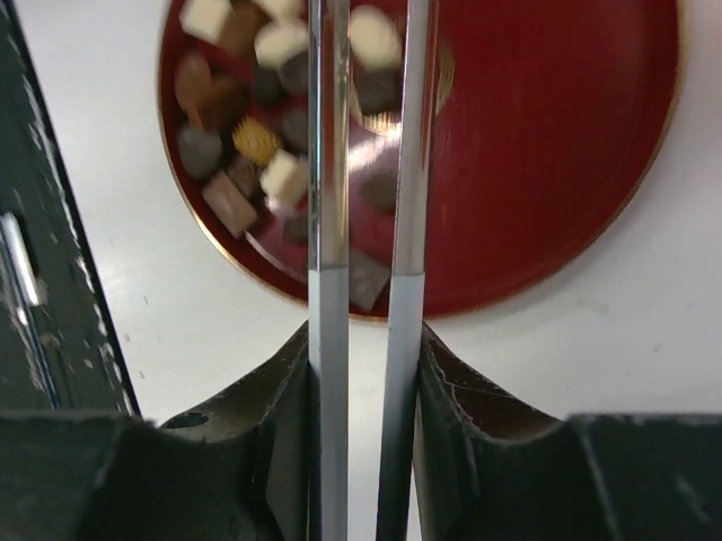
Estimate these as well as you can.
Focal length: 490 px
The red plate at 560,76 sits 21.2 cm from the gripper's fingertips.
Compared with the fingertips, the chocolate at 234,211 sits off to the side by 8.3 cm left.
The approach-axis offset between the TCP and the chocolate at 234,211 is 14.1 cm.
